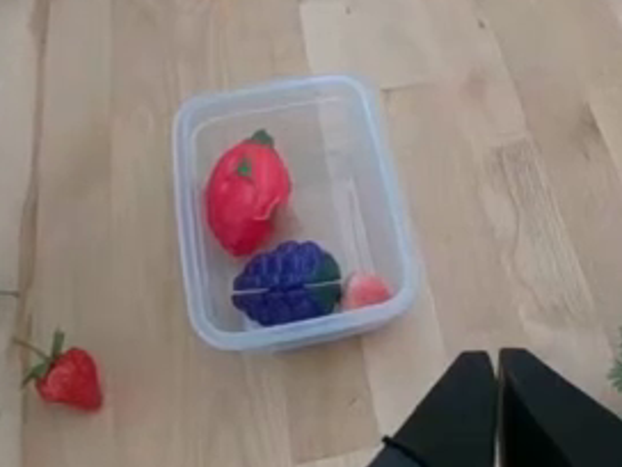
Please report the distance between the lens and the red fruit at (245, 191). Report lengths in mm. Format: JSON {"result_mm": 436}
What is the distance between the camera and the point at (501, 26)? Report lengths in mm. Format: JSON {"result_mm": 548}
What distance separates the red fruit at (245, 191) from the point at (474, 175)? Report lengths in mm. Format: JSON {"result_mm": 151}
Let me know the depth of the point at (474, 175). Report lengths in mm. Format: JSON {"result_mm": 480}
